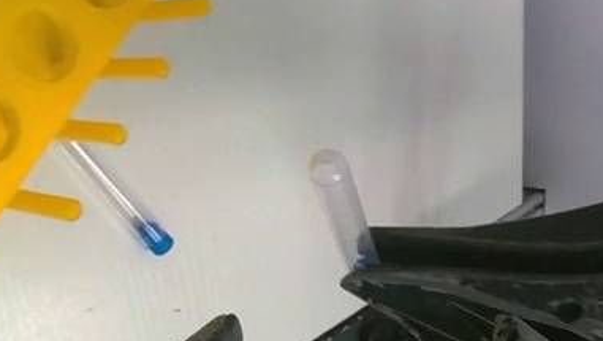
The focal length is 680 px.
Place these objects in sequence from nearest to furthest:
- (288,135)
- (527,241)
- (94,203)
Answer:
1. (527,241)
2. (94,203)
3. (288,135)

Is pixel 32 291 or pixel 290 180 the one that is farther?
pixel 290 180

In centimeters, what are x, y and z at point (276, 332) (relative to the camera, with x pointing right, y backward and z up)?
(-1.6, -45.2, -10.9)

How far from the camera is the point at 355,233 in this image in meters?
0.242

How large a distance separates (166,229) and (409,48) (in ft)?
0.908

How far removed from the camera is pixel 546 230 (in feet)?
0.750

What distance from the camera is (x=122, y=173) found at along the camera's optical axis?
1.159 feet

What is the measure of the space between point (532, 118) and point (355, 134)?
1.293 feet

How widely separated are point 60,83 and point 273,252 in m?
0.241

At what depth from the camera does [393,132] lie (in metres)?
0.549

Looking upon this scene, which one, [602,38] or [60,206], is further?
[602,38]

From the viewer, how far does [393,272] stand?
237 mm

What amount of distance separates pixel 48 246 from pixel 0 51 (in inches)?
5.32

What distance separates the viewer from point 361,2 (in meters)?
0.503

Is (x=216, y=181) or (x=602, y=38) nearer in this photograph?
(x=216, y=181)

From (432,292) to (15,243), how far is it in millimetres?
189

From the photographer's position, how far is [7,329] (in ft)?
1.013

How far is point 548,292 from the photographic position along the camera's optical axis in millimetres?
214

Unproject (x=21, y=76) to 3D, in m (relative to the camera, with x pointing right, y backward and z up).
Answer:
(-0.082, -0.216, 0.027)

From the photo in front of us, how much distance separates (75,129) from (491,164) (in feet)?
1.731

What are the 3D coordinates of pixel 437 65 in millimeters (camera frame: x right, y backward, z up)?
(121, -601, 91)

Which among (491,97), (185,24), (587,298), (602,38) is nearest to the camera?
(587,298)

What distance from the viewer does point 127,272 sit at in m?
0.358
